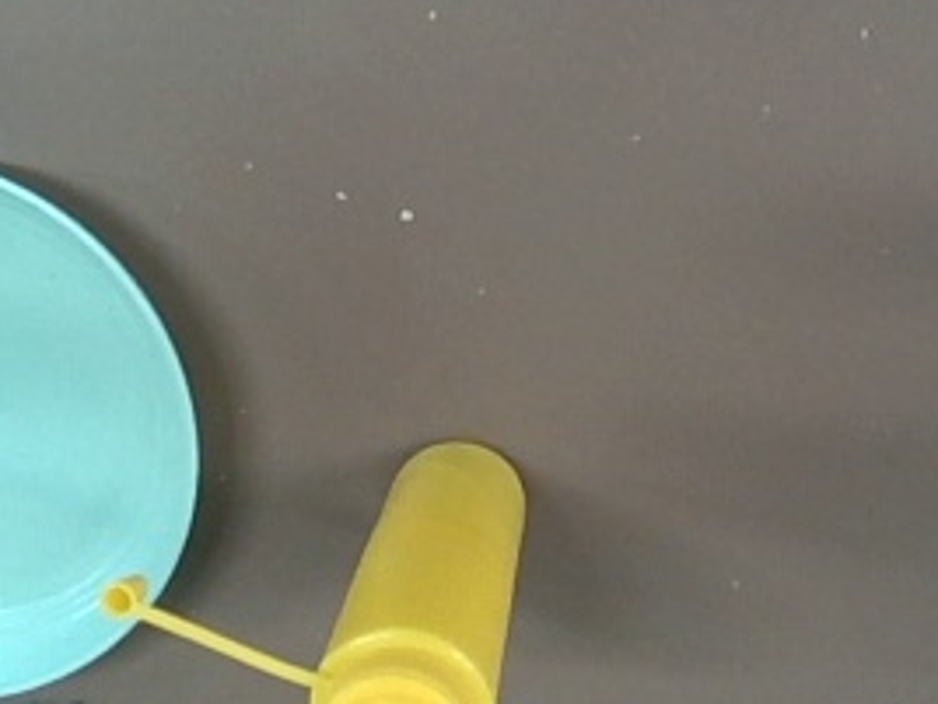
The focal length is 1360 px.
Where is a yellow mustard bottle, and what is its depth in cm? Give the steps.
Position in the image: (411, 674)
Endpoints: (345, 609), (498, 668)
Apparent size = √((498 − 345)² + (668 − 609)²) = 164 px
Actual size ≈ 4.4 cm
Distance from the camera = focal length × actual size / apparent size = 1360 × 4.4 / 164 = 36.5 cm
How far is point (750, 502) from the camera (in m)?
0.479
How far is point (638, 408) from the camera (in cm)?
47.3
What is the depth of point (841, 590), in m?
0.485
